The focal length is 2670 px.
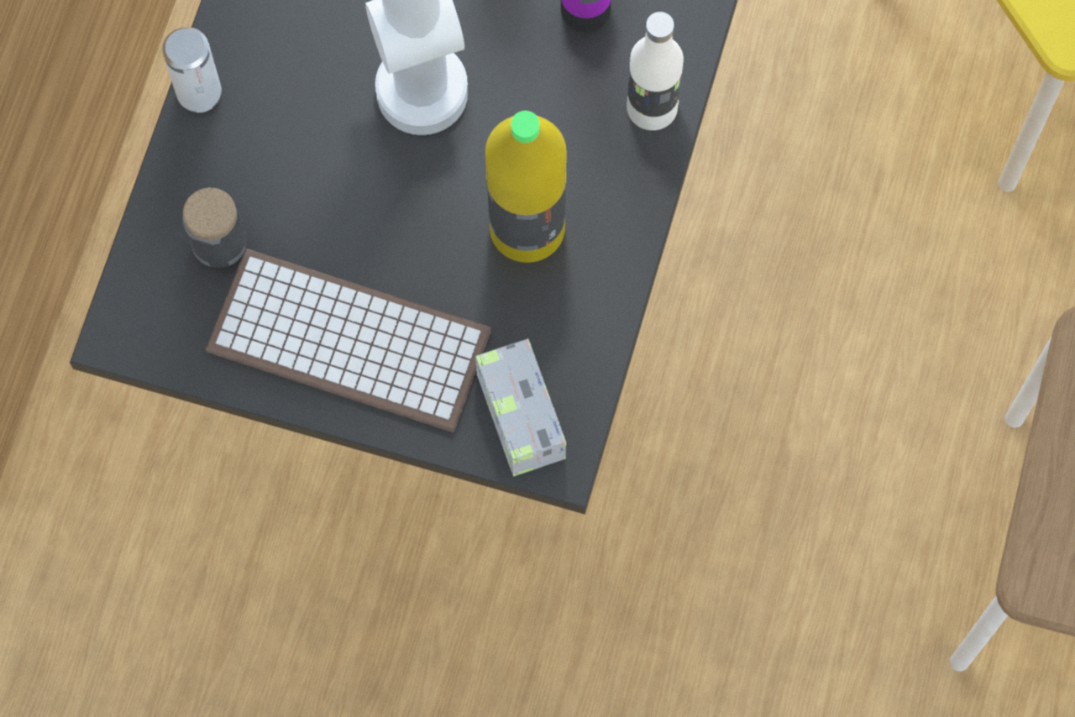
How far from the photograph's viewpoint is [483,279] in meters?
3.099

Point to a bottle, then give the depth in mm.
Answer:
(526, 186), 2880 mm

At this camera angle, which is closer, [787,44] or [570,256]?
[570,256]

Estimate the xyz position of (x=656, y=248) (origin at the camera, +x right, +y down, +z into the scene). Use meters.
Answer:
(0.138, -0.128, 3.110)

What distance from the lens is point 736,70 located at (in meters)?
4.155

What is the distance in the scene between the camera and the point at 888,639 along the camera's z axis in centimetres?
388.2

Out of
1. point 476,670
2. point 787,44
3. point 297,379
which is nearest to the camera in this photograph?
point 297,379

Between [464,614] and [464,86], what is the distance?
1.028 meters

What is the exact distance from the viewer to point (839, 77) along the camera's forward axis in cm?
415.0

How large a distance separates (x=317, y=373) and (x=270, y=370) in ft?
0.179

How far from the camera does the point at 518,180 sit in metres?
2.875

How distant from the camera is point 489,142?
113.91 inches

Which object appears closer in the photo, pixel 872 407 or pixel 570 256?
pixel 570 256

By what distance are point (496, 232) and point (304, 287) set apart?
0.232 m

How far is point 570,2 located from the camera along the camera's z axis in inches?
123.16

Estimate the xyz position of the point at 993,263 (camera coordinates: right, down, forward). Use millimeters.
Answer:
(691, -145, 4057)

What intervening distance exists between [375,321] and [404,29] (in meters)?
0.346

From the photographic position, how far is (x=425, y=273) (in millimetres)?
3101
